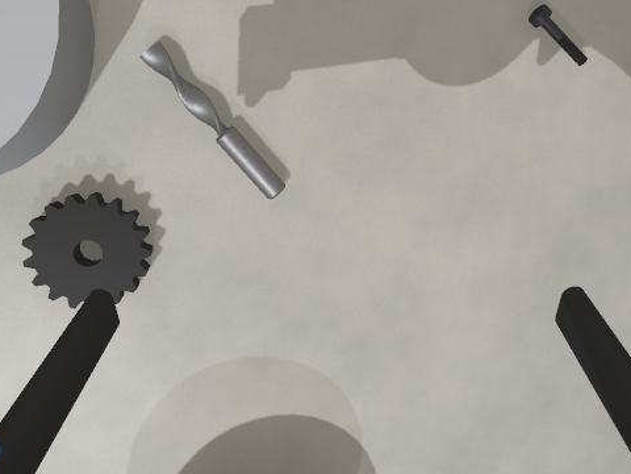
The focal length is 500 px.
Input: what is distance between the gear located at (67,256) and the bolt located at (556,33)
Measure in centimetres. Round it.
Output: 23
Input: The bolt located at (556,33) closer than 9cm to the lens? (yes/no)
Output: No
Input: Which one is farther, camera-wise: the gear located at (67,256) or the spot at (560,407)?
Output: spot at (560,407)
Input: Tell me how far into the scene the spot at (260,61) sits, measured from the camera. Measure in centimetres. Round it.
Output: 21
